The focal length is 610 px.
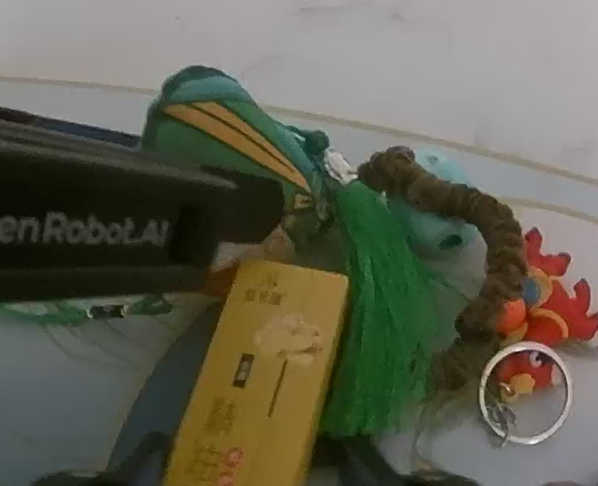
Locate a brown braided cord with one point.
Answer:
(497,255)

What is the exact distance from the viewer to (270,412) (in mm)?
148

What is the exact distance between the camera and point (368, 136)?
0.823ft

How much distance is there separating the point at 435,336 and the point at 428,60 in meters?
0.157

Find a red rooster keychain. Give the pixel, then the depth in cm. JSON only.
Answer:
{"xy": [549, 308], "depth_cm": 18.1}

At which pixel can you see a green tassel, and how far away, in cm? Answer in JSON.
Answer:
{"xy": [372, 337], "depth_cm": 16.8}

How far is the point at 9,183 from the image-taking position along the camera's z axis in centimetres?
6.5

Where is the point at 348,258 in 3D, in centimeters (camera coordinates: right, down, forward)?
(1.4, 0.4, 17.9)

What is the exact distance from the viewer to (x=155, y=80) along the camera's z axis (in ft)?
0.937

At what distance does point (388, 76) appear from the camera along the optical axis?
275mm

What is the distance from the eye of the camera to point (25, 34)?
13.07 inches

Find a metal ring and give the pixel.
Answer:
(524, 395)

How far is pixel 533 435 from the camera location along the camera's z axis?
6.68 inches

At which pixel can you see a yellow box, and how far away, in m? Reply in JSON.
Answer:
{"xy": [257, 395], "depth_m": 0.150}

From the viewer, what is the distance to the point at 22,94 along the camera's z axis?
0.292 metres

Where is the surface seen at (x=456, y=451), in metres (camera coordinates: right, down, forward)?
(0.047, 0.060, 0.169)

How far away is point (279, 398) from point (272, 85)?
0.551 ft

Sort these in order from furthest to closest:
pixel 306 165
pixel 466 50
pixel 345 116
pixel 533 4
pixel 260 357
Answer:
pixel 533 4
pixel 466 50
pixel 345 116
pixel 306 165
pixel 260 357

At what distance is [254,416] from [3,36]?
0.306 m

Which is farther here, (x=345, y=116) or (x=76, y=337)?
(x=345, y=116)

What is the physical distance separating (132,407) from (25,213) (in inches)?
5.13

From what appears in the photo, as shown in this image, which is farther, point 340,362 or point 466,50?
point 466,50
